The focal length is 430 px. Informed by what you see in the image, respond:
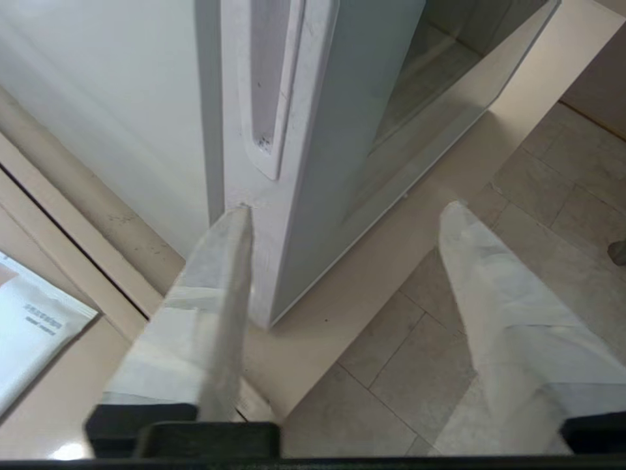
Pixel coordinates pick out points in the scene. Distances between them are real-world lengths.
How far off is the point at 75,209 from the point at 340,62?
0.258 meters

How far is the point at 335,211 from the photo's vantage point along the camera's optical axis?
0.749ft

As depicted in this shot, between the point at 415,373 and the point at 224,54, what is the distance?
49.36 inches

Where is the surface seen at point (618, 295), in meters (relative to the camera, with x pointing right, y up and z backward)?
(1.098, -0.217, -1.512)

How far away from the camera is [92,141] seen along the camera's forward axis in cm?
29.2

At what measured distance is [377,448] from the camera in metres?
1.124

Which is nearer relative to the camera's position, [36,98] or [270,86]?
[270,86]

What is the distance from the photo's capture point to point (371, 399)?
1190mm

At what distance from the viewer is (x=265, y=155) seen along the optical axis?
156 millimetres

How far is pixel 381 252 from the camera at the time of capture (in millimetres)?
361

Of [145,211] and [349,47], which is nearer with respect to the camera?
[349,47]

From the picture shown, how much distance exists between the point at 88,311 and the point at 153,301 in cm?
5.0

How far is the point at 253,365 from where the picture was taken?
0.293 m

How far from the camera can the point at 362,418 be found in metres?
1.161

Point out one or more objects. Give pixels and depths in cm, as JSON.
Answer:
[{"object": "recessed handle", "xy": [268, 85], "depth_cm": 13.5}]

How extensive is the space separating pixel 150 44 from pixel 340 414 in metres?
1.152

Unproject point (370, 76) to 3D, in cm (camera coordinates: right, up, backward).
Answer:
(2.0, 5.5, -14.7)

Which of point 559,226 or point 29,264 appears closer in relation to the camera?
point 29,264
